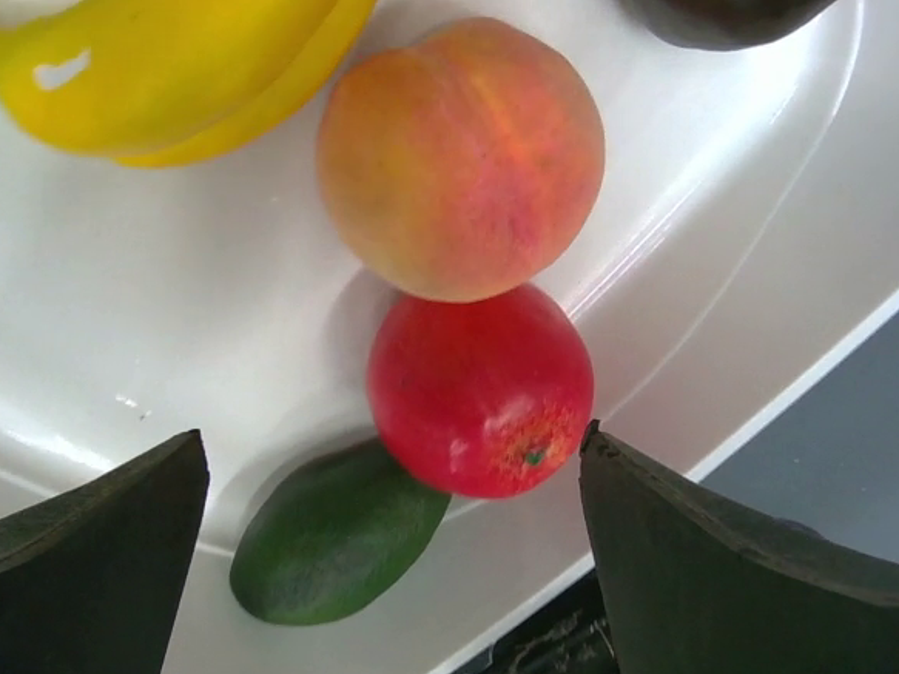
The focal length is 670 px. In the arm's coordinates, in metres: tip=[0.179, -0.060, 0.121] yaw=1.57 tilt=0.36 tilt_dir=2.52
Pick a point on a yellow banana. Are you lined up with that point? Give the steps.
Yellow banana: at (162, 62)
Spot straight below the gripper: (310, 252)
Gap right in the picture ≈ -0.033 m
Gap up in the picture ≈ 0.073 m
Picture right, in the arm's axes = (cos(yaw), sin(yaw)) = (cos(1.57), sin(1.57)) = (0.001, 1.000)
Picture up, in the arm's axes = (-sin(yaw), cos(yaw)) = (-1.000, 0.001)
Move = gap right · picture right + gap up · picture up = -0.033 · (0.001, 1.000) + 0.073 · (-1.000, 0.001) = (-0.073, -0.033) m
New position = tip + move = (0.179, -0.060) + (-0.073, -0.033) = (0.106, -0.093) m
Distance to move = √((-0.073)² + (-0.033)²) = 0.080 m
Lined up (within 0.02 m)? 0.080 ≥ 0.02, so no
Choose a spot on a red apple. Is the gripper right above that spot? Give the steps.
Red apple: at (481, 389)
Spot straight below the gripper: (310, 252)
Gap right in the picture ≈ 0.043 m
Gap up in the picture ≈ -0.021 m
Picture right, in the arm's axes = (cos(yaw), sin(yaw)) = (cos(1.57), sin(1.57)) = (0.001, 1.000)
Picture up, in the arm's axes = (-sin(yaw), cos(yaw)) = (-1.000, 0.001)
Move = gap right · picture right + gap up · picture up = 0.043 · (0.001, 1.000) + (-0.021) · (-1.000, 0.001) = (0.021, 0.043) m
New position = tip + move = (0.179, -0.060) + (0.021, 0.043) = (0.200, -0.017) m
Distance to move = √(0.021² + 0.043²) = 0.048 m
Lined up (within 0.02 m)? 0.048 ≥ 0.02, so no
